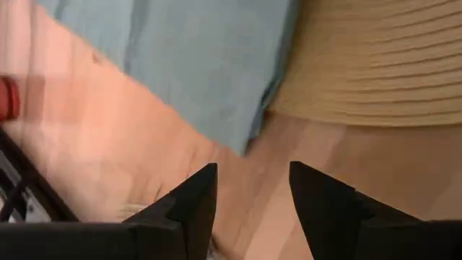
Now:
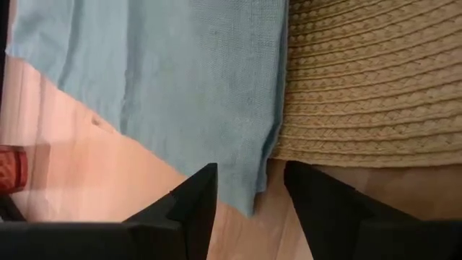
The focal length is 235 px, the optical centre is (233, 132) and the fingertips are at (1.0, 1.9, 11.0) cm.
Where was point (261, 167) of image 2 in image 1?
[256, 120]
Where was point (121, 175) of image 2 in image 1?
[123, 114]
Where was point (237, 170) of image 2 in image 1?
[234, 120]
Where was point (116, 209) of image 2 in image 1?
[116, 146]
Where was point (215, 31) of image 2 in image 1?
out of view
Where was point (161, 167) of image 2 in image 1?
[163, 110]
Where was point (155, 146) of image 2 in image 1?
[158, 91]
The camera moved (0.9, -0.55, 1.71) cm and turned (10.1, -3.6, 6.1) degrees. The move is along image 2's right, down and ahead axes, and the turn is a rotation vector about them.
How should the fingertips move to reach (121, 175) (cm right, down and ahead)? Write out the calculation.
Match in image 1: (123, 114)
Lens distortion: small
Without the rotation = (123, 114) rotated by (-10.1, 3.6, -6.1) degrees = (141, 166)
Shift in x = 141 - 121 = 20 px
Pixels from centre = 141 - 233 = -92 px
Depth = (focal length * move right - pixels from centre * move ahead) / shift = (235 * 0.9 - (-92) * 1.71) / 20 = (211.5 - (-157.32)) / 20 = 368.82 / 20 = 18.4 cm
Right of the camera = (x - centre x) * depth / focal length = (121 - 233) * 18.4 / 235 = -8.8 cm
Down from the camera = (y - centre y) * depth / focal length = (175 - 132) * 18.4 / 235 = 3.4 cm
From the fingertips = (right, down, depth) - fingertips = (-8.8, 3.4, 18.4) - (1.0, 1.9, 11.0) = (-9.8, 1.5, 7.4) cm
Is that point where the fingertips would close? no
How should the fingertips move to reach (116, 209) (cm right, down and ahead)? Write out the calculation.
Match in image 1: (116, 146)
Lens distortion: small
Without the rotation = (116, 146) rotated by (-10.1, 3.6, -6.1) degrees = (135, 199)
Shift in x = 135 - 116 = 19 px
Pixels from centre = 135 - 233 = -98 px
Depth = (focal length * move right - pixels from centre * move ahead) / shift = (235 * 0.9 - (-98) * 1.71) / 19 = (211.5 - (-167.58)) / 19 = 379.08 / 19 = 20.0 cm
Right of the camera = (x - centre x) * depth / focal length = (116 - 233) * 20.0 / 235 = -10.0 cm
Down from the camera = (y - centre y) * depth / focal length = (209 - 132) * 20.0 / 235 = 6.6 cm
From the fingertips = (right, down, depth) - fingertips = (-10.0, 6.6, 20.0) - (1.0, 1.9, 11.0) = (-11.0, 4.7, 9.0) cm
Is that point where the fingertips would close? no
